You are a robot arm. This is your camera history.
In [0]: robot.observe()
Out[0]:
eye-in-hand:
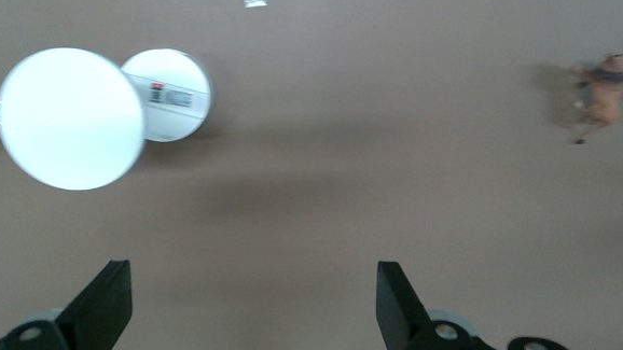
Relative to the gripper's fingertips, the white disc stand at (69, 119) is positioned 16 centimeters left, 4 centimeters up and 17 centimeters forward.
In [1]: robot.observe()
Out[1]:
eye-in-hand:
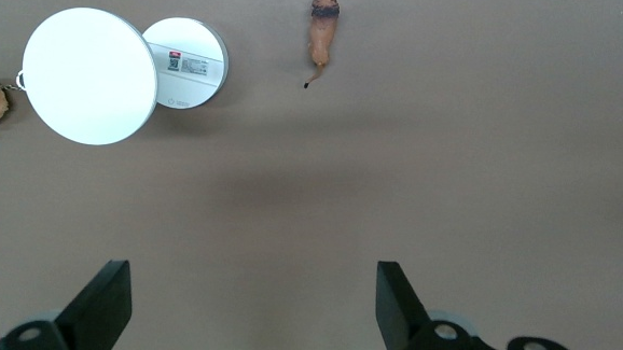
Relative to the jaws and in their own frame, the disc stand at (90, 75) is 15 centimeters left, 8 centimeters up and 19 centimeters forward.
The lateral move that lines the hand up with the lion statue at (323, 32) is 6 centimeters right.
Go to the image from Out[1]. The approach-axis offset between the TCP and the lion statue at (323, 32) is 35 centimeters.
